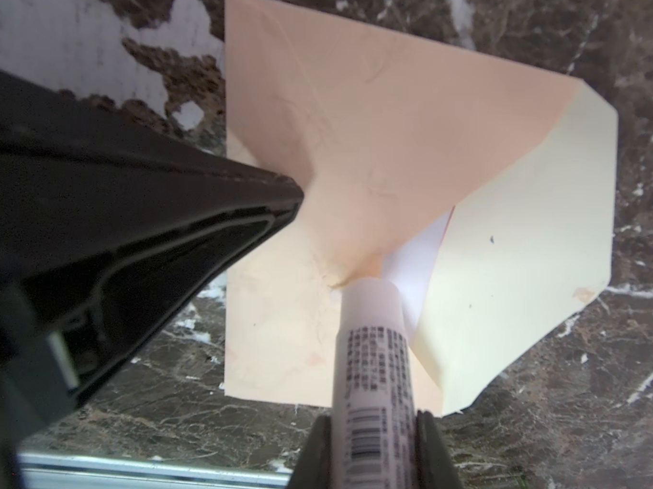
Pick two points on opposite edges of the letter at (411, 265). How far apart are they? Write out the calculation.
True span ≈ 2.2 cm
Edge pixels: (385, 257), (432, 272)
Apparent span = sqrt((432 - 385)^2 + (272 - 257)^2) = 49 px
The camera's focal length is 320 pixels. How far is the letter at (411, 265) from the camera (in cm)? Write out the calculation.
Depth = focal length * true span / apparent span = 320 * 2.2 / 49 = 14.4 cm
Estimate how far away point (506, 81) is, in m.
0.108
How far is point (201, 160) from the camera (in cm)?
8.3
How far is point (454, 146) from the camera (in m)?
0.116
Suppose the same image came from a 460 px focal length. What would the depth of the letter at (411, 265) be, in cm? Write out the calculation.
Depth = focal length * true span / apparent span = 460 * 2.2 / 49 = 20.7 cm
